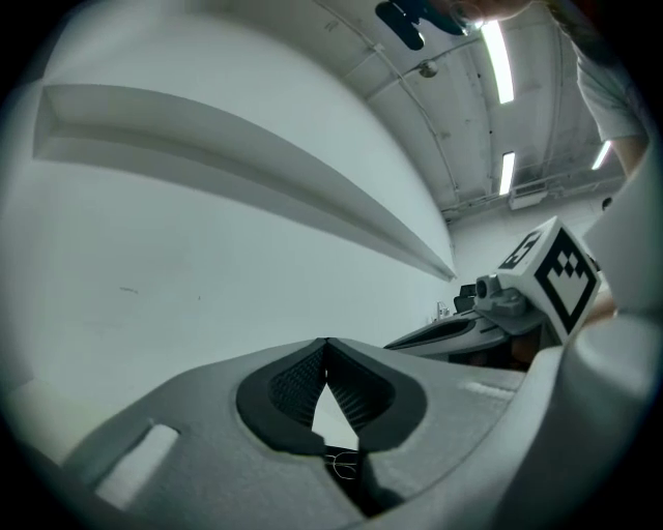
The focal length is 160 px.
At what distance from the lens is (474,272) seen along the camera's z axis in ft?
10.48

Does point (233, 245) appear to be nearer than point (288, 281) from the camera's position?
Yes

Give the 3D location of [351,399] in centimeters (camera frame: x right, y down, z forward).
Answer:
(1.2, 7.9, 7.3)

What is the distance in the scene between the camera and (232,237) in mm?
395

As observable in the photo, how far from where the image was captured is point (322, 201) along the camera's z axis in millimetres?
670

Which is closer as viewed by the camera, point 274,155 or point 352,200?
point 274,155

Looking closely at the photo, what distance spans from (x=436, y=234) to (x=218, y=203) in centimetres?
230.3

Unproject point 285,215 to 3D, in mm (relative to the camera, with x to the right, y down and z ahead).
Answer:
(-163, -169, 530)

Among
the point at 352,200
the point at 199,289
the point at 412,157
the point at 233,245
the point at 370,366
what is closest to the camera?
the point at 370,366

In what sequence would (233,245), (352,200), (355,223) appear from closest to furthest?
(233,245) < (352,200) < (355,223)

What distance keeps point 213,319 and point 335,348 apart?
15.18 inches

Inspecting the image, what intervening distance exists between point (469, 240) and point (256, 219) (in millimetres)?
4909

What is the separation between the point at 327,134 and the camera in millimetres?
539

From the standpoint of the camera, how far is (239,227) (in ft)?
1.35

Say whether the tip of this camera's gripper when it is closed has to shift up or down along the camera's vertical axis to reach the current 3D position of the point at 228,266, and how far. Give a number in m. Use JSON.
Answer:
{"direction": "up", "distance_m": 0.044}

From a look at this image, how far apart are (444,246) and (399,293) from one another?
2.01m

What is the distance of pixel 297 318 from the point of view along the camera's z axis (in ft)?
1.61

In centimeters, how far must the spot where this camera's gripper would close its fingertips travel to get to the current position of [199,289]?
38.9

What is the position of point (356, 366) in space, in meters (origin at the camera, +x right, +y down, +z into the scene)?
(0.013, 0.054, 0.071)

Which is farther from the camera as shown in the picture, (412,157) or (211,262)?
(412,157)

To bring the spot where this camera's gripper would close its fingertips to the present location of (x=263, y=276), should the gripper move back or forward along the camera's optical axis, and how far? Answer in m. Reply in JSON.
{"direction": "forward", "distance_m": 0.329}

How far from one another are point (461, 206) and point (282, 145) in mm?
4397

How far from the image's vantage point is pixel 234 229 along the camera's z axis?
40.2cm

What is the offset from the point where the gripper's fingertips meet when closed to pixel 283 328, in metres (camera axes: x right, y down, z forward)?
(-0.156, 0.148, 0.337)

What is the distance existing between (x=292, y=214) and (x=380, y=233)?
0.66 m

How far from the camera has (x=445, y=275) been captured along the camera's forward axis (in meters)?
2.91

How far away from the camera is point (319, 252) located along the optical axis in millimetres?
611
